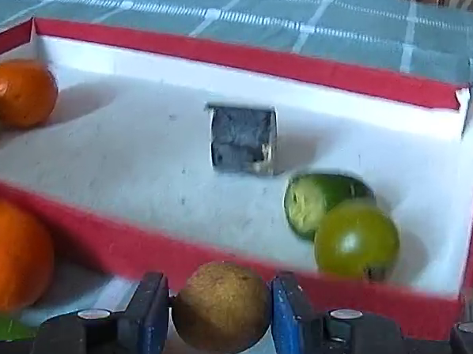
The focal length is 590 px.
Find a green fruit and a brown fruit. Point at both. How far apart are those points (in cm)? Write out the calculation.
Green fruit: pixel (357, 241), depth ≈ 21.4 cm
Brown fruit: pixel (221, 312), depth ≈ 12.9 cm
Offset across the image ≈ 5.1 cm
Depth offset = 21.4 - 12.9 = 8.5 cm
Total distance = √(offset across the image² + depth offset²) = √(5.1² + 8.5²) = 9.9 cm
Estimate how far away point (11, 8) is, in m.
0.564
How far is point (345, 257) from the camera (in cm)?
21.5
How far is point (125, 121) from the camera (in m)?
0.346
